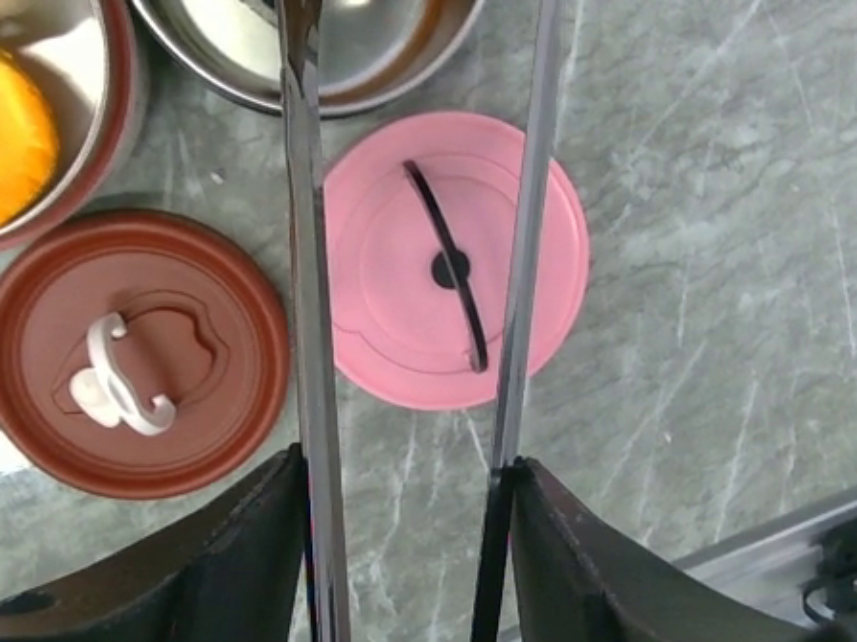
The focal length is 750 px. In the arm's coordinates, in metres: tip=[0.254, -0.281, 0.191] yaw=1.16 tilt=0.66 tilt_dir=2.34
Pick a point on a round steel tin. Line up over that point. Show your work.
Round steel tin: pixel (438, 60)
Going straight down, the gripper lands at: (304, 309)
Gap right in the image ≈ 0.037 m
Gap up in the image ≈ 0.091 m
Image right, in the arm's axes = (cos(yaw), sin(yaw)) = (cos(1.16), sin(1.16)) = (0.399, 0.917)
Image up, in the arm's axes = (-sin(yaw), cos(yaw)) = (-0.917, 0.399)
Move = gap right × image right + gap up × image up = 0.037 × (0.399, 0.917) + 0.091 × (-0.917, 0.399) = (-0.069, 0.070) m
Target = tip + move = (0.254, -0.281) + (-0.069, 0.070) = (0.185, -0.211) m
Distance to move = √((-0.069)² + 0.070²) = 0.098 m
Lined up before the move (within 0.02 m)? 0.098 ≥ 0.02, so no
